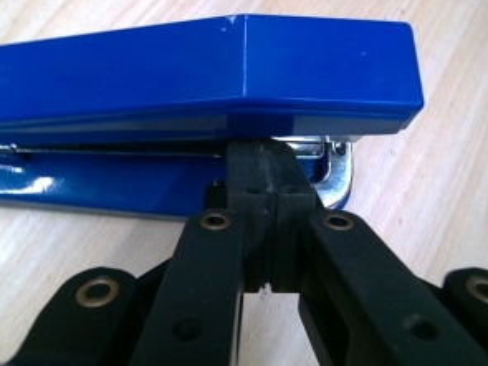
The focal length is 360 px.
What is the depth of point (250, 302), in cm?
11.8
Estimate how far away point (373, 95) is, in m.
0.087
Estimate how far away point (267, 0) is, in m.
0.152
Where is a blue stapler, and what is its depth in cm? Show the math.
Location: (96, 118)
Opposite edges: (174, 23), (184, 214)
Span in pixels = sqrt((184 - 174)^2 + (214 - 23)^2) = 191 px
Actual span ≈ 5.1 cm
Distance = focal length * actual span / span in pixels = 360 * 5.1 / 191 = 9.6 cm
